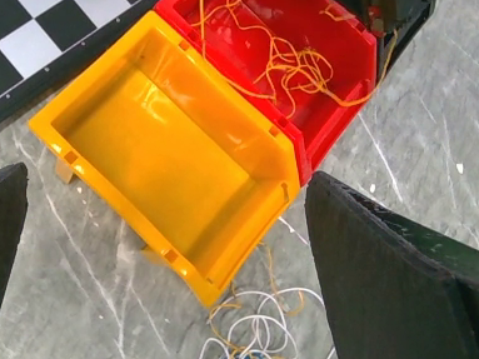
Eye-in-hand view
Query: how far is the yellow bin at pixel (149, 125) away from the gripper tips
Round it. Say it as you would aloud.
Result: Twenty-six centimetres.
